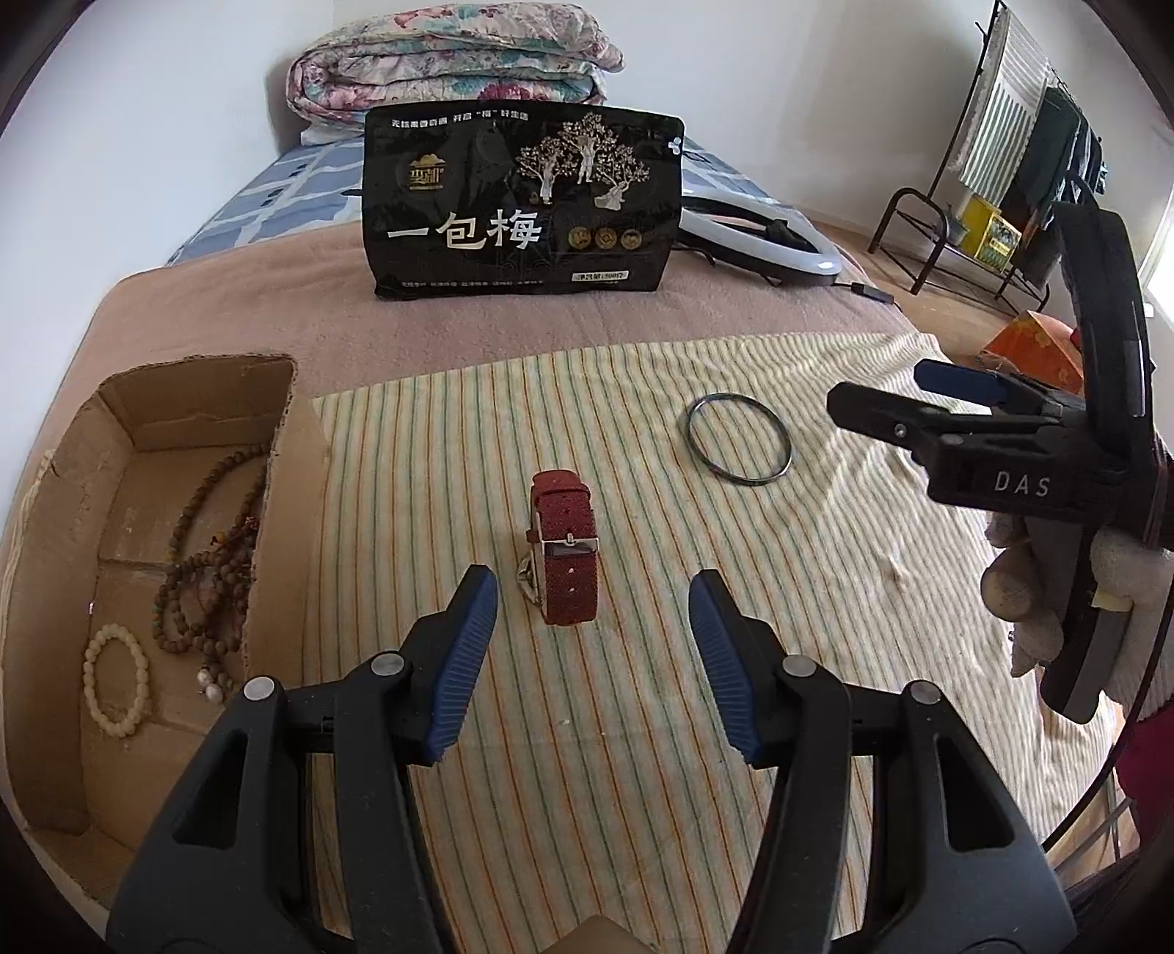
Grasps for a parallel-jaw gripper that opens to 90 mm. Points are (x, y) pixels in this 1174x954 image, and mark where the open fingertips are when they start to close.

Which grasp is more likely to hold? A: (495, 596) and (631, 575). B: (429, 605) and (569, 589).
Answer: A

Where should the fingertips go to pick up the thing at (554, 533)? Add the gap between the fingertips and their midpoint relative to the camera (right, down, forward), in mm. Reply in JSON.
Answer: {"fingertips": [[506, 555], [610, 550]], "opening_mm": 43, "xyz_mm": [-12, 36, 179]}

